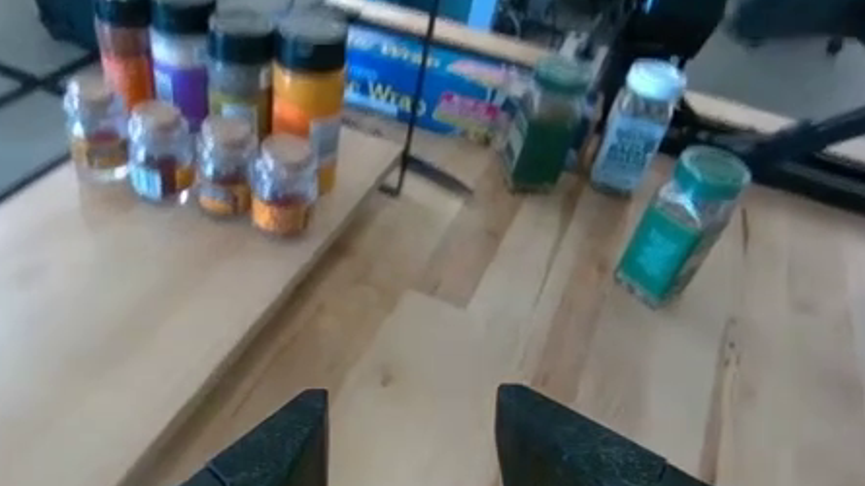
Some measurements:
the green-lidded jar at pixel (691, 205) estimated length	11.4 centimetres
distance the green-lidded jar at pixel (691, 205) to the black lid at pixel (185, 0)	35.4 centimetres
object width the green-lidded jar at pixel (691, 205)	5.0 centimetres
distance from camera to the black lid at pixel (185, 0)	39.5 centimetres
